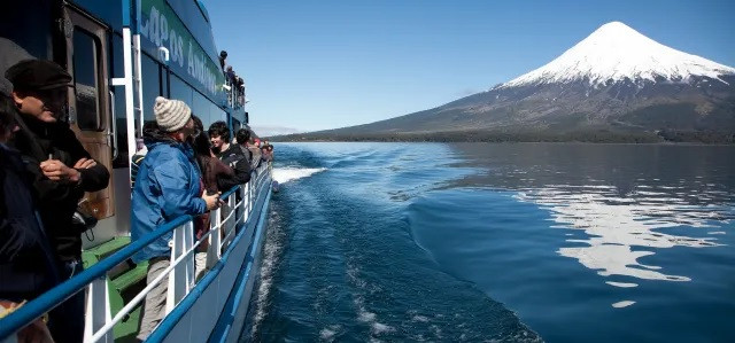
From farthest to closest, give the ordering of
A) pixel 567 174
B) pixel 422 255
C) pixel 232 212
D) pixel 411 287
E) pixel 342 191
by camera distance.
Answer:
1. pixel 567 174
2. pixel 342 191
3. pixel 422 255
4. pixel 411 287
5. pixel 232 212

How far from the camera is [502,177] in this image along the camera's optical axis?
1072 inches

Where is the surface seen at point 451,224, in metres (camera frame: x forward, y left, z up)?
(12.59, -2.14, -1.34)

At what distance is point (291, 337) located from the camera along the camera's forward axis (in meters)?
5.54

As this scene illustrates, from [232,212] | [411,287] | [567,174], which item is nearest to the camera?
[232,212]

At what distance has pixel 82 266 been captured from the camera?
9.04 ft

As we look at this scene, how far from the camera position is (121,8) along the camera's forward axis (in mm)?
4930

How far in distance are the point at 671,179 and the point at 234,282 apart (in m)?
29.4

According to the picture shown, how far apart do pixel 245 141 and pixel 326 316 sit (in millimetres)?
3525

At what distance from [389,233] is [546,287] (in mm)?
4307

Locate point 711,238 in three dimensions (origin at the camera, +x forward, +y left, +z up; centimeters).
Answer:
(1134, -785, -152)

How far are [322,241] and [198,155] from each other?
5.40m

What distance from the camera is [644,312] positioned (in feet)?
21.3

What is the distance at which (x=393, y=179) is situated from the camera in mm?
25953

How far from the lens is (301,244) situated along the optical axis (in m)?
10.0

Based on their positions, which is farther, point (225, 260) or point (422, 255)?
point (422, 255)

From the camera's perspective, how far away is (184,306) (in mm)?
3127

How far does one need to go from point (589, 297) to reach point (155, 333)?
618 centimetres

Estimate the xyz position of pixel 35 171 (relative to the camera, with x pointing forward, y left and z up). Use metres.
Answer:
(2.15, 1.44, 0.00)

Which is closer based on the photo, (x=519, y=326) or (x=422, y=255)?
(x=519, y=326)

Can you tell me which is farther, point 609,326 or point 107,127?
point 609,326

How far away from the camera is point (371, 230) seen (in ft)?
38.1

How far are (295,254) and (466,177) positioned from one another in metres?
18.8
